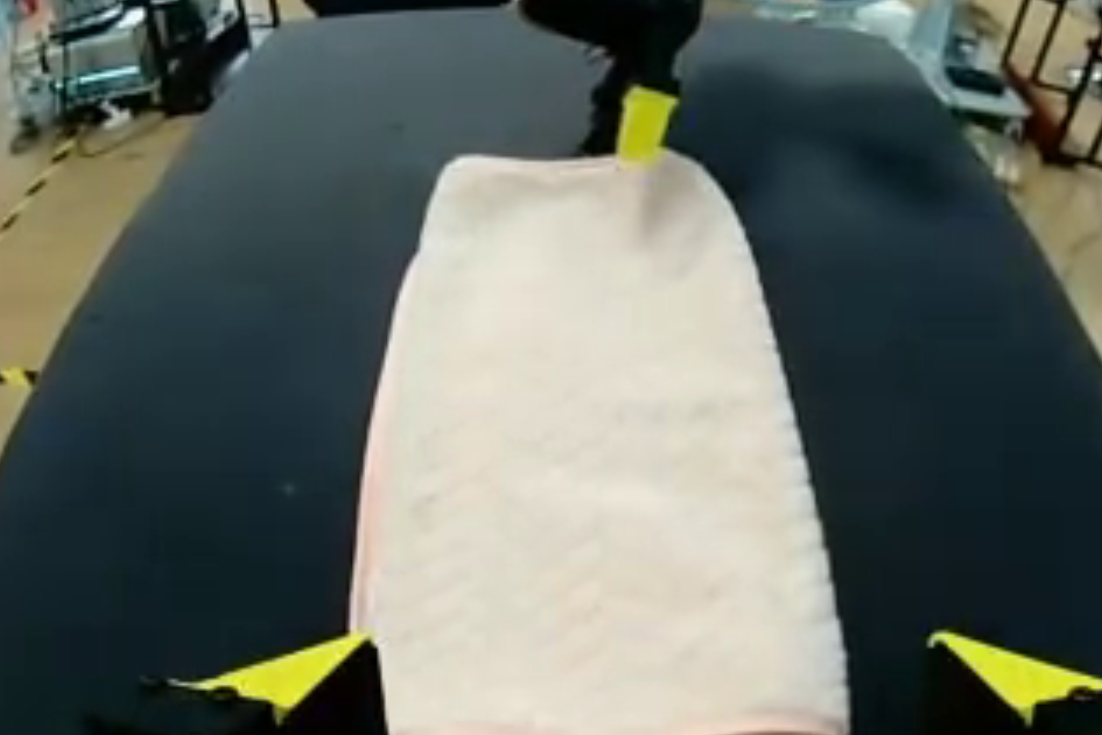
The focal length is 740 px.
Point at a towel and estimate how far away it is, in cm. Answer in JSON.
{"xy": [592, 463], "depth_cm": 30.0}
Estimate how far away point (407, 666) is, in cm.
23.6
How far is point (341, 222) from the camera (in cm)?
44.2
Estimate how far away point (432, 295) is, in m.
0.361
